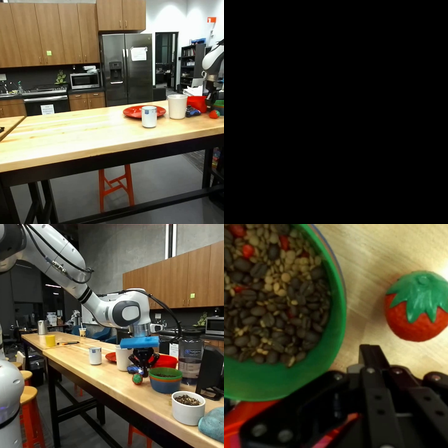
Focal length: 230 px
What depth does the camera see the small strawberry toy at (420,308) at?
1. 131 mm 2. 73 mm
1
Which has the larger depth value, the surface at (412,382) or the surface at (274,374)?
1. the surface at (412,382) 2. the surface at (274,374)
2
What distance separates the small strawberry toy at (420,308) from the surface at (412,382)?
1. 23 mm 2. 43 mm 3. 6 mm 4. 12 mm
2
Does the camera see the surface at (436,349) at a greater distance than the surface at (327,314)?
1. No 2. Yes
2
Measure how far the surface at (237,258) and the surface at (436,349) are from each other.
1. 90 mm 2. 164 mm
2
